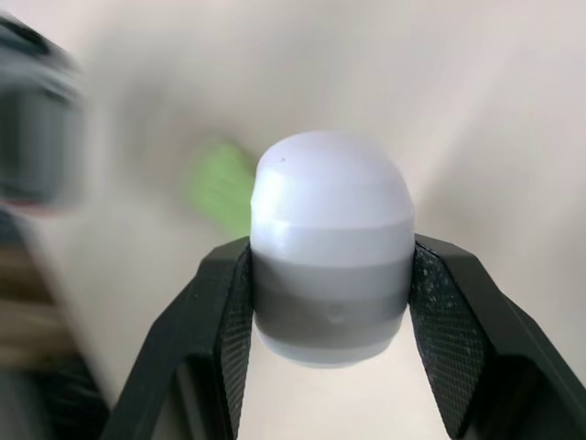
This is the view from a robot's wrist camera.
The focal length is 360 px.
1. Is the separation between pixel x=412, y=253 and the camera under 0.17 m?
Yes
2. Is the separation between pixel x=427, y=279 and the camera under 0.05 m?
No
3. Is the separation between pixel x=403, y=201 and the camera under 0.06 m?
No
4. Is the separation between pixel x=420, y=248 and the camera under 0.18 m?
Yes
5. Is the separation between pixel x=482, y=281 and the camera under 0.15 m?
Yes
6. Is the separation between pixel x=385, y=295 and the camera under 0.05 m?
No
